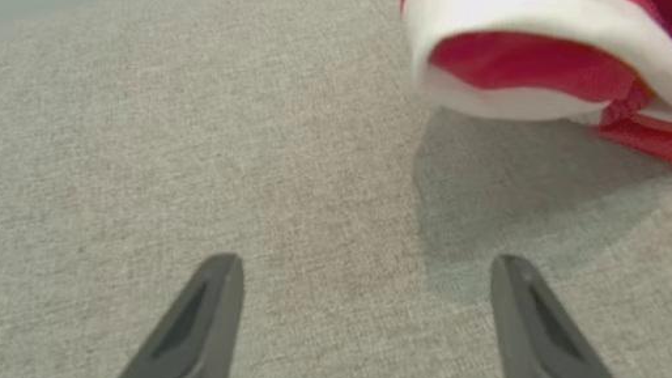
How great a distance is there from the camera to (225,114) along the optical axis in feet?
0.76

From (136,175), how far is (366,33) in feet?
0.36

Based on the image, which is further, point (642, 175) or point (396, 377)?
point (642, 175)

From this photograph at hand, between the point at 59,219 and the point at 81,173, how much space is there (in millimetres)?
22

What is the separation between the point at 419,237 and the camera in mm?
174

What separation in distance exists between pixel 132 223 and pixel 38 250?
0.03 m

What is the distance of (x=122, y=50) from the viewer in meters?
0.29

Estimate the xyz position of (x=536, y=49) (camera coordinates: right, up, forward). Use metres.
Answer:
(0.046, 0.032, 0.148)

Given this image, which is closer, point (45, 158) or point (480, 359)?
point (480, 359)

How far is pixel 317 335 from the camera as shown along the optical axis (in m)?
0.15

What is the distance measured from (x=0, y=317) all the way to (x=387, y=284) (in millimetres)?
106

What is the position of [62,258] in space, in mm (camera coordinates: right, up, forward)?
(-80, -20, 186)

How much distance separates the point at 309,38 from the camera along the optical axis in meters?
0.27

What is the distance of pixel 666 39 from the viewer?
0.14 metres

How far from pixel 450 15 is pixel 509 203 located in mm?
77

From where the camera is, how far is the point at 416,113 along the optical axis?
216 millimetres

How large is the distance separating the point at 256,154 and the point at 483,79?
9.1cm

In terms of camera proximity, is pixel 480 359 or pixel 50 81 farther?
pixel 50 81

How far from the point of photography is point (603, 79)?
0.15 metres

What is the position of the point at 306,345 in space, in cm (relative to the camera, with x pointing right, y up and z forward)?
(-0.7, -3.8, 15.4)

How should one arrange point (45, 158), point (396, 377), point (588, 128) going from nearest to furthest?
point (396, 377) < point (588, 128) < point (45, 158)

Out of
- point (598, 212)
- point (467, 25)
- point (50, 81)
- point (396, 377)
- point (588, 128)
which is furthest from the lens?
point (50, 81)

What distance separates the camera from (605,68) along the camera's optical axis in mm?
147
